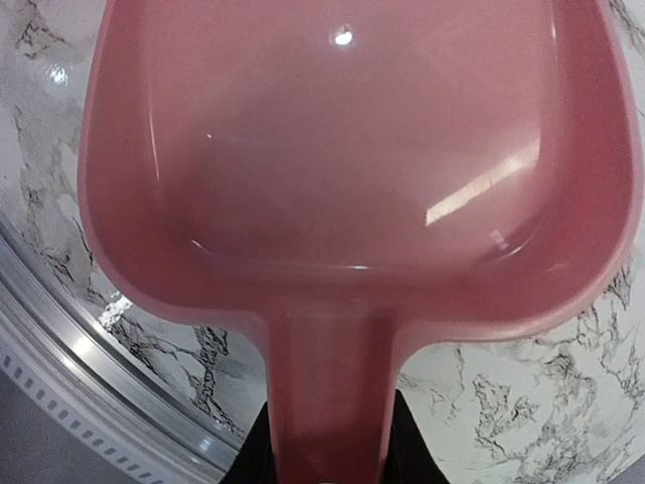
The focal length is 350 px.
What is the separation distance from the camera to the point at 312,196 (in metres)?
0.102

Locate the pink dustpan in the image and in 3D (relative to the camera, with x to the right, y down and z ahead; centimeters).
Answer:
(353, 151), at (1.1, -2.6, 10.0)

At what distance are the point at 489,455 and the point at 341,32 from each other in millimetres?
243

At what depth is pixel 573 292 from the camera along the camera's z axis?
2.42 inches

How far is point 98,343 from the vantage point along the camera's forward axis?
147 mm

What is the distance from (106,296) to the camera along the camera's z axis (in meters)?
0.135

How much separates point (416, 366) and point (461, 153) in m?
0.096

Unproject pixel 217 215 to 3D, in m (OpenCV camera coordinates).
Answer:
(-0.030, -0.007, 0.104)

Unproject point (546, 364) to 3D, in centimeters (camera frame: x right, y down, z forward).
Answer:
(12.4, 6.6, 14.9)

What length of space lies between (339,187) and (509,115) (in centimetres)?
6.1

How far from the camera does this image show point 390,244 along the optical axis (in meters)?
0.103

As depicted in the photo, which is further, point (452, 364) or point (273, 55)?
point (452, 364)

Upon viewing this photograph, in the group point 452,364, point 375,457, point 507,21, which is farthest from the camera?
point 452,364

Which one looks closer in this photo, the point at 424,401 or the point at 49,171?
the point at 49,171

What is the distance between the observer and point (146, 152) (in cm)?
9.9

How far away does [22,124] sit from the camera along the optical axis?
0.107 meters

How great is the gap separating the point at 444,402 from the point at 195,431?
136 mm

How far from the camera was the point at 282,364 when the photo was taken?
0.068 m
